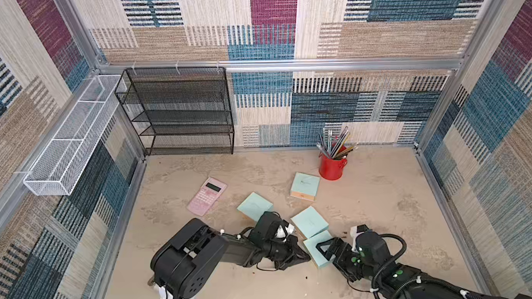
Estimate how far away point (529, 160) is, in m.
0.742
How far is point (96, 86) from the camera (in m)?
0.910
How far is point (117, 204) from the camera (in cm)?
107.7
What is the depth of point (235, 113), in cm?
113.4
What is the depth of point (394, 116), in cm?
116.8
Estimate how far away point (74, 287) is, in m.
0.838
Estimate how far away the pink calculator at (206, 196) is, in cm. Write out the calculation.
Edges: (193, 213), (219, 179)
True size ≈ 15.8 cm
Size in pixels = √((219 - 193)² + (213 - 179)²) = 43 px
Focal length ≈ 290 px
Distance from the camera = focal length × true size / size in pixels = 290 × 15.8 / 43 = 106.6 cm
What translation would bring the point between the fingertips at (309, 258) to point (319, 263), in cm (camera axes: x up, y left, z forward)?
-0.5, -2.6, -3.1
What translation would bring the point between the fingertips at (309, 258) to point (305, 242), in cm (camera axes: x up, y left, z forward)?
4.8, 1.1, 1.2
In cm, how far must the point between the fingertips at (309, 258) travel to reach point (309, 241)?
5.1
